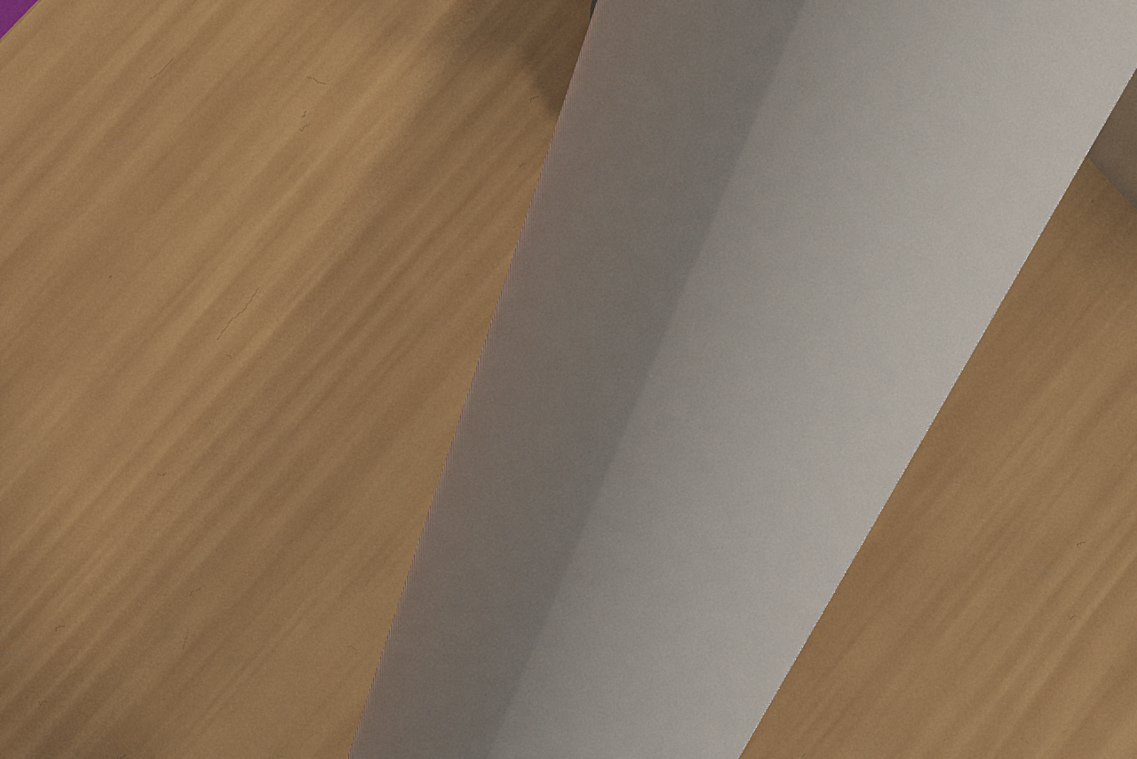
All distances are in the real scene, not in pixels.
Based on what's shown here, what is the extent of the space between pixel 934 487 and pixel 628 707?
29.1 cm

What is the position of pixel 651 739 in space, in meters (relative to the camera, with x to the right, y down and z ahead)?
(0.012, 0.051, 0.229)

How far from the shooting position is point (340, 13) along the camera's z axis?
520 millimetres

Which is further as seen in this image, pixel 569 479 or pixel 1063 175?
pixel 569 479

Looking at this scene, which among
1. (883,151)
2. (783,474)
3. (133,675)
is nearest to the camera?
(883,151)

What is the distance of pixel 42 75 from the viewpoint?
20.29 inches

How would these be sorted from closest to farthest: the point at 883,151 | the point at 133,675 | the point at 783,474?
the point at 883,151 < the point at 783,474 < the point at 133,675

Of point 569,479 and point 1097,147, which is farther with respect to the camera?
point 1097,147

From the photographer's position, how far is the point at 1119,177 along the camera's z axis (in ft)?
1.66

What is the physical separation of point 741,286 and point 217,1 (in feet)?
1.25

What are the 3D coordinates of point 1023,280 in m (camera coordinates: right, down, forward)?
(0.142, -0.031, 0.506)

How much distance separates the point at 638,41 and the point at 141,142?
1.197ft

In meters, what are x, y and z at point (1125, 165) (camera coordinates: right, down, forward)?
(0.171, -0.065, 0.497)

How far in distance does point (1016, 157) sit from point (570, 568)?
0.256ft

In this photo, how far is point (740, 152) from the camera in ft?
0.56

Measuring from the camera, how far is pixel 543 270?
20.1cm

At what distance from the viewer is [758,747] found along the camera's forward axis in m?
0.48

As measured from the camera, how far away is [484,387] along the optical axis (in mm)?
218

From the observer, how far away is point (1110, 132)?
1.612 feet

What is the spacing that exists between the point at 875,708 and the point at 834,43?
13.89 inches

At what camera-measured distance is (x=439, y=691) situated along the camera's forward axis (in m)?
0.24

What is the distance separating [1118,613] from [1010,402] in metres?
0.07
